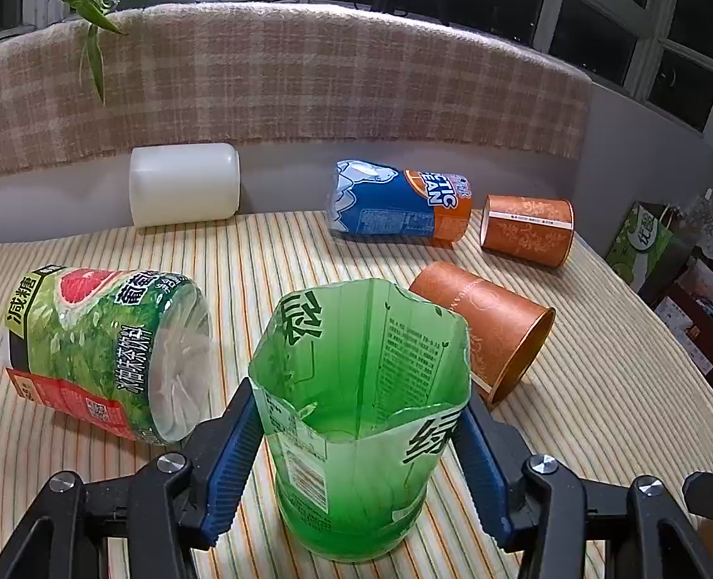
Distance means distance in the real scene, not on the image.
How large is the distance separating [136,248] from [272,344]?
0.246 meters

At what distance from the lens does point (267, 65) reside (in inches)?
11.56

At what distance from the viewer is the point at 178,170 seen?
0.285 m

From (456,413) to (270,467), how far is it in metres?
0.132

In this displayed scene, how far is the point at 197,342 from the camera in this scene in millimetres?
190

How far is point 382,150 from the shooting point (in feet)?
1.297

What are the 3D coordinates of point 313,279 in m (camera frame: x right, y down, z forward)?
(-0.033, -0.008, 0.301)

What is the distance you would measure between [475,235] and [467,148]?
0.117 m

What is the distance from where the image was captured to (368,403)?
0.490ft

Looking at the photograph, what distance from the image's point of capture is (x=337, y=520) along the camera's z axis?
113 mm

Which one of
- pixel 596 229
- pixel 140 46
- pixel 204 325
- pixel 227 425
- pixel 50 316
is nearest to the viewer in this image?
pixel 227 425

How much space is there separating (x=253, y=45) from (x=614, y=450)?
0.428m

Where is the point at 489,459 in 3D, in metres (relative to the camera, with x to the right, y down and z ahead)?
(0.031, 0.039, 0.079)

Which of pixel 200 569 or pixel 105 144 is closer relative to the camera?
pixel 200 569

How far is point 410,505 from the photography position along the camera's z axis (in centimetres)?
11.8

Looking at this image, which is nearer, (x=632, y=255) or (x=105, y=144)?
(x=105, y=144)

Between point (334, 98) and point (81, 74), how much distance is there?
0.786ft

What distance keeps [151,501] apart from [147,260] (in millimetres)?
265

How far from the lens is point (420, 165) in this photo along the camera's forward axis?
425 millimetres

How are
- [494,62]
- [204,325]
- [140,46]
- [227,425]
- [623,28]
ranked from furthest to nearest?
[623,28], [494,62], [140,46], [204,325], [227,425]

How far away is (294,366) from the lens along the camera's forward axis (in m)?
0.132

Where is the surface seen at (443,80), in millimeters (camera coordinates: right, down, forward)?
(91, -219, 356)

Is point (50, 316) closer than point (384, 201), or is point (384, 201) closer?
point (50, 316)
